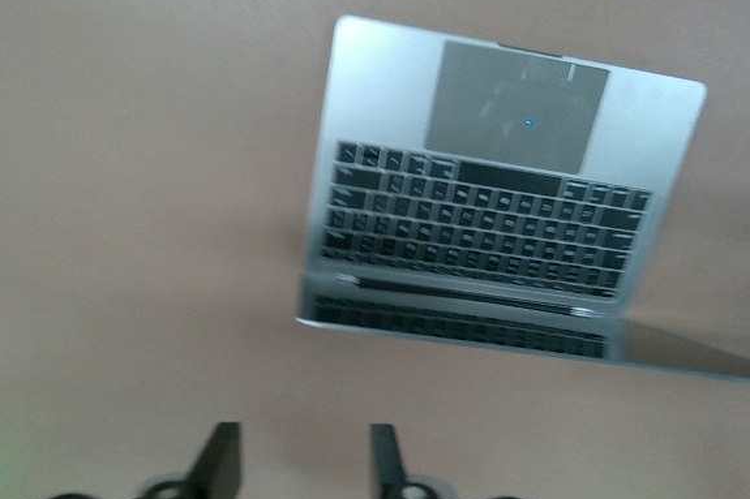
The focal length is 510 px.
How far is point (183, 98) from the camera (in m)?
0.398
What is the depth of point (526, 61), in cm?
39.2
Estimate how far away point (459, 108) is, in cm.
40.1
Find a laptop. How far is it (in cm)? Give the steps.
Location: (493, 180)
Edge pixels: (315, 167), (659, 225)
Apparent size = sqrt((659 - 315)^2 + (225 - 167)^2) = 349 px
Real size ≈ 30.4 cm
Depth = focal length * real size / apparent size = 510 * 30.4 / 349 = 44.4 cm
